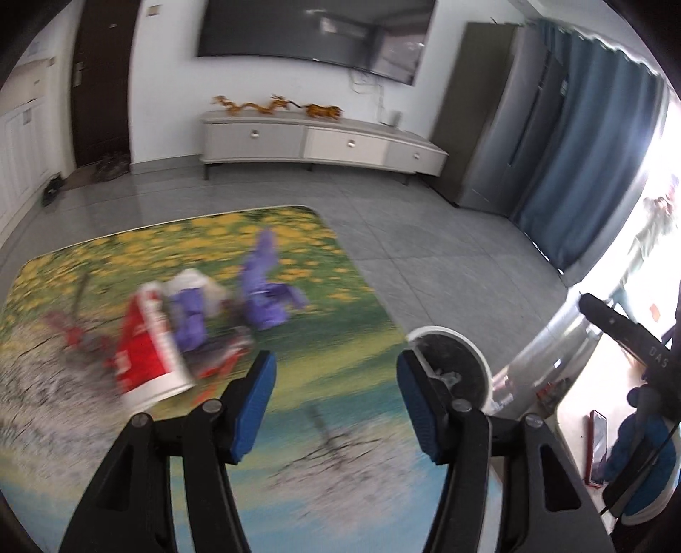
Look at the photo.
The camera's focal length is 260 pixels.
What's the distance from my viewpoint to the red cup at 150,344 in millimeters? Tell me briefly.
Answer: 175 mm.
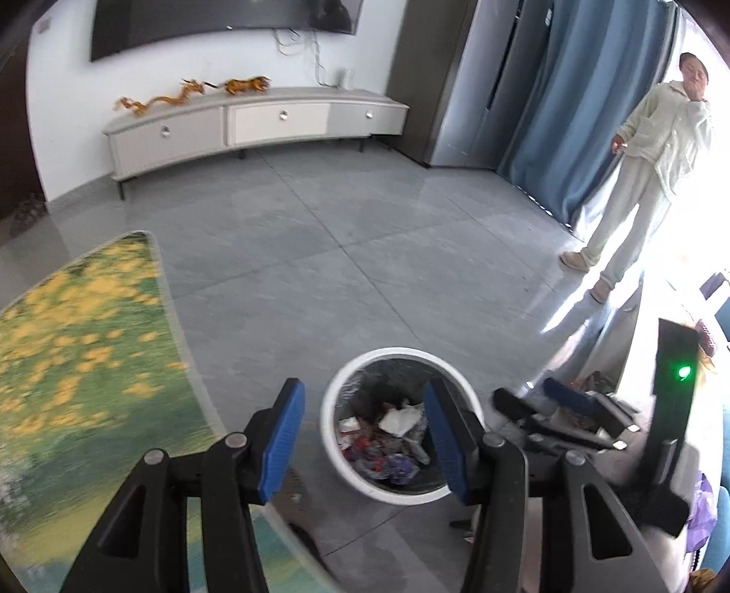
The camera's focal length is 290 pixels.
What's the distance from my viewpoint to the surface at 201,415 in millimeters? Tell me briefly.
Answer: 159 mm.
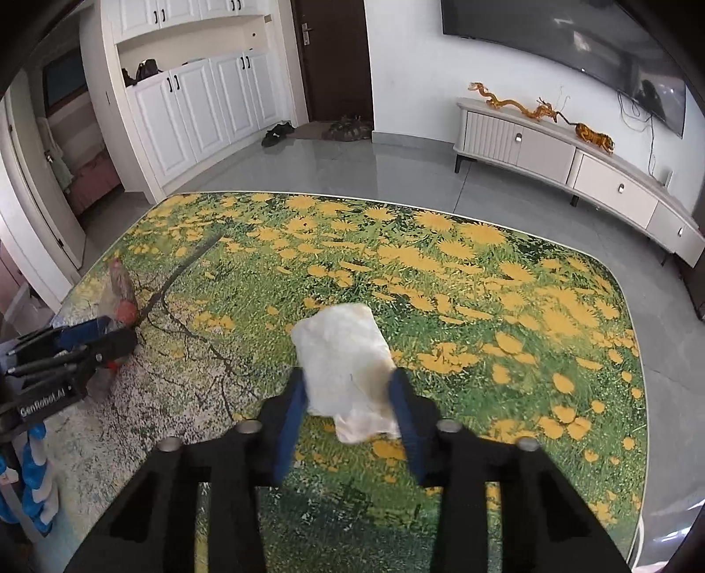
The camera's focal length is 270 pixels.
What's the distance from my viewpoint to the wrapper at 119,282 in millimeters? Tell me briefly.
Answer: 161 mm.
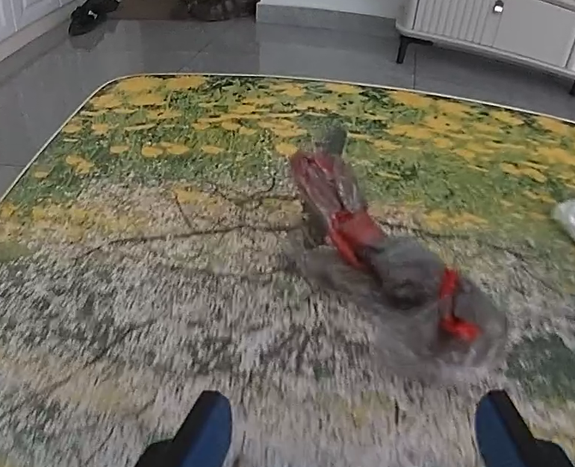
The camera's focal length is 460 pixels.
What's the distance from my viewpoint to the crumpled grey-and-red plastic wrapper at 399,282 in millimeters? Tell me briefly.
Answer: 199 mm.
